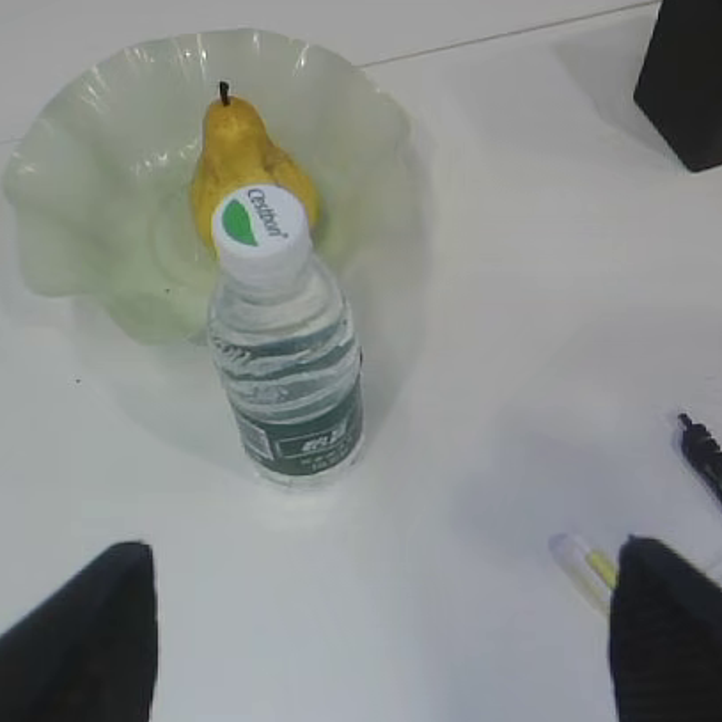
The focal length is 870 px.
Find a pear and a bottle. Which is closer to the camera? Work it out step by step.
Pear: at (242, 155), depth ≈ 44.1 cm
Bottle: at (281, 323), depth ≈ 31.4 cm
Comparison: 31.4 < 44.1
Closer: bottle
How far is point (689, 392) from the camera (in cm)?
45.1
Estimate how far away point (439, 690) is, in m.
0.378
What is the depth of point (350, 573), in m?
0.405
